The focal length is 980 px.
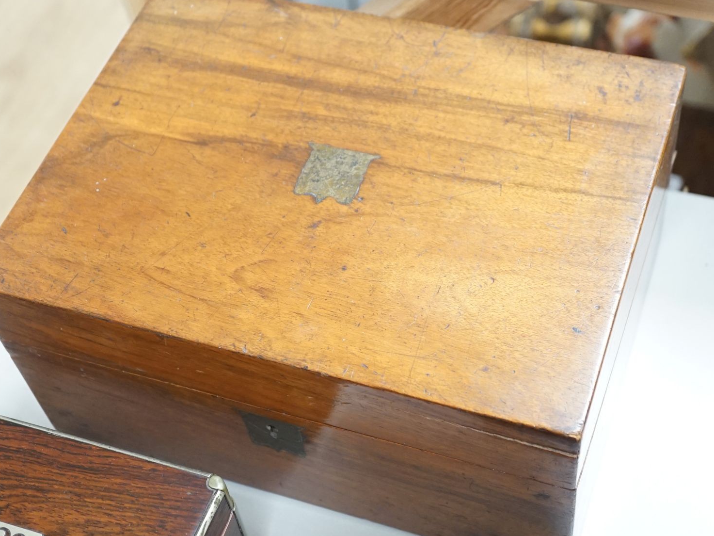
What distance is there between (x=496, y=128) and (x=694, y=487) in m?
0.36

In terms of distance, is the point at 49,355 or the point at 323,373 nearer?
the point at 323,373

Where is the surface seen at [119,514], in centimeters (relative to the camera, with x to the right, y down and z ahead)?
(-17, 18, 69)

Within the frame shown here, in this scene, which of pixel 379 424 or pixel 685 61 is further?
pixel 685 61

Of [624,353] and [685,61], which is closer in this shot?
[624,353]

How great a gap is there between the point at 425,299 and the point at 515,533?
0.70 feet

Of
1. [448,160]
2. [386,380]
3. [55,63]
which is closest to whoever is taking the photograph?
[386,380]

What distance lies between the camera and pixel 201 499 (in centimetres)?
69

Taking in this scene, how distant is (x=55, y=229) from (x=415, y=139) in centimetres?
30

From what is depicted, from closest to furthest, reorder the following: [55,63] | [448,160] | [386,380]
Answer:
[386,380]
[448,160]
[55,63]

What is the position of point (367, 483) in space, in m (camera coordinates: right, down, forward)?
(0.01, 0.18, 0.80)

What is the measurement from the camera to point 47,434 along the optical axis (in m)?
0.74

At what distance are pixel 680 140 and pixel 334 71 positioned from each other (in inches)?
38.1

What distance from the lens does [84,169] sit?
83cm

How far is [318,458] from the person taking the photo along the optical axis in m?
0.80

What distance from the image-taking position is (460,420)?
675mm

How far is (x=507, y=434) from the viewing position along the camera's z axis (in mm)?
668

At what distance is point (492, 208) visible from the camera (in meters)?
0.77

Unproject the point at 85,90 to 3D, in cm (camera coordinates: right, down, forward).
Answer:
(-48, -31, 175)

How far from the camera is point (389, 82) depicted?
857 millimetres

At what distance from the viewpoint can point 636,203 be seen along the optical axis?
753 millimetres

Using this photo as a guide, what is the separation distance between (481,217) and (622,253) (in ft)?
0.37

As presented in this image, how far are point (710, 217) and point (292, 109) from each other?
18.8 inches
